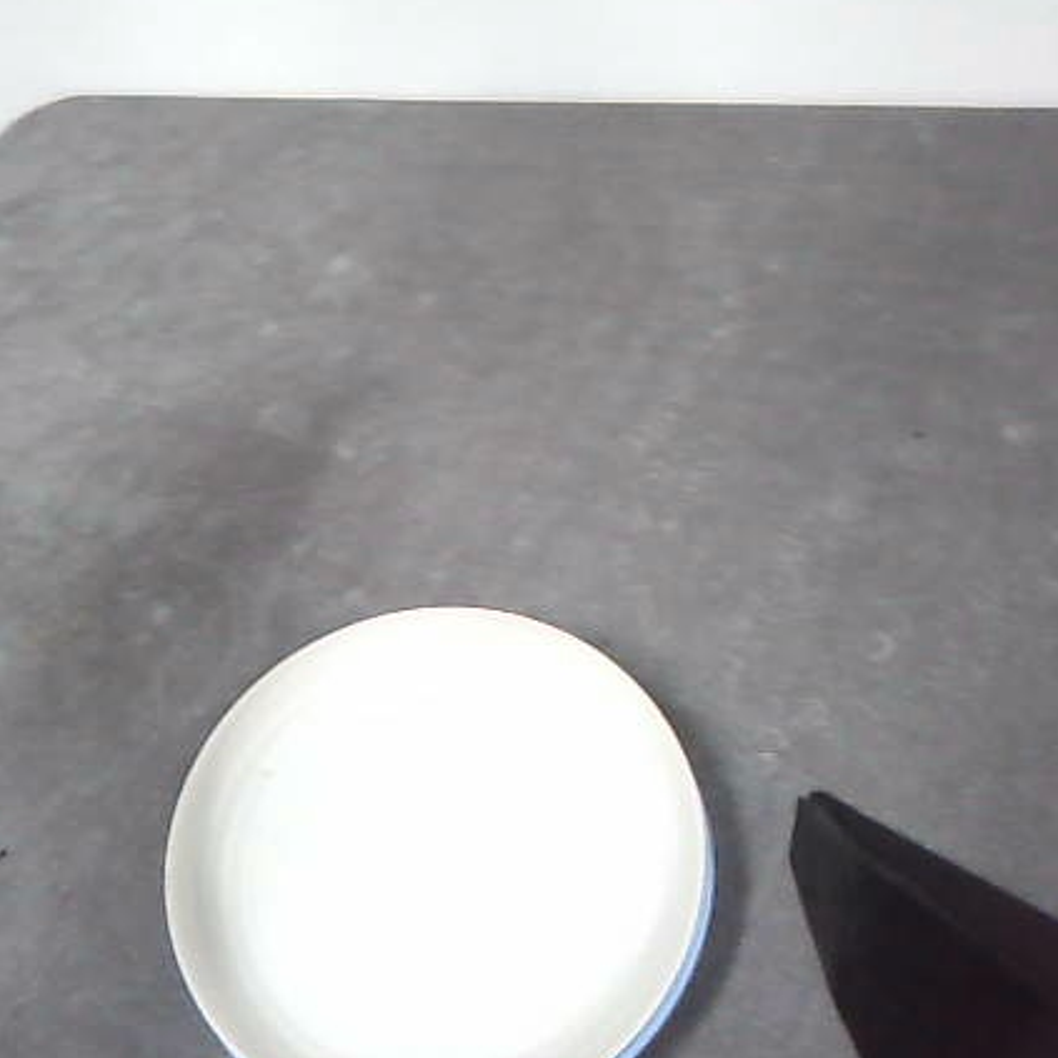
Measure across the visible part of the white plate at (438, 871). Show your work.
Real span ≈ 20.2 cm
Edges: (198, 1005), (678, 747)
Apparent span = √((678 - 198)² + (1005 - 747)²) = 545 px
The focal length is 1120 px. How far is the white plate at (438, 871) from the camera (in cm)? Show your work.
Depth = focal length × real span / apparent span = 1120 × 20.2 / 545 = 41.5 cm
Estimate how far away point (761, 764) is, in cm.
43.9
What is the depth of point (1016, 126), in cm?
65.0
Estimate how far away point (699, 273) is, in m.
0.63
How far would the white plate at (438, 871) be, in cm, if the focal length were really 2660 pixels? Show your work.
Depth = focal length × real span / apparent span = 2660 × 20.2 / 545 = 98.6 cm
